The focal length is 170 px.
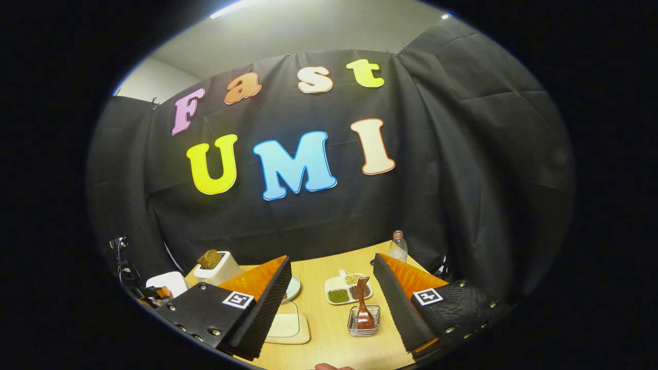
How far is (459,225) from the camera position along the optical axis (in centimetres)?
56.8

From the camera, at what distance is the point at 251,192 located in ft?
2.28

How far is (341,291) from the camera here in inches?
17.49

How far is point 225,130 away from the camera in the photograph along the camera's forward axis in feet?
2.14

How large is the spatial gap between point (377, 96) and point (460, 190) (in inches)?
26.68

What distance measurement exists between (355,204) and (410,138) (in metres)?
0.47

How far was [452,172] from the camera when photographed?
0.60m

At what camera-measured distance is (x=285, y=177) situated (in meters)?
0.71

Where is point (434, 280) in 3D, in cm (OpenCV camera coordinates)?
(6.9, 6.9, 7.7)

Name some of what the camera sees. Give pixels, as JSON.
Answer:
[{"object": "water bottle", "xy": [398, 246]}, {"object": "wooden table", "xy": [334, 344]}, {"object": "rice cooker", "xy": [167, 282]}, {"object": "pale board", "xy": [290, 326]}, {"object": "clear holder", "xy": [353, 330]}]

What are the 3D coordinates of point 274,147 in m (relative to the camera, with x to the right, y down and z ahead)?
(-0.250, -0.208, 0.694)

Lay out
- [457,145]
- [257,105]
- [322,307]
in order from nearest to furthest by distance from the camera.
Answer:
[322,307]
[457,145]
[257,105]

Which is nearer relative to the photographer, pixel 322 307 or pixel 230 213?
pixel 322 307

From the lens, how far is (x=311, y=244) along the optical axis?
0.74 m

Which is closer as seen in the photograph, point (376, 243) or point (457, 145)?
point (457, 145)

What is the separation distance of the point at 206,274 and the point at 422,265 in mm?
998

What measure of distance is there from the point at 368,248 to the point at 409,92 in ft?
3.14

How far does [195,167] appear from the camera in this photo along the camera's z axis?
63.8 cm
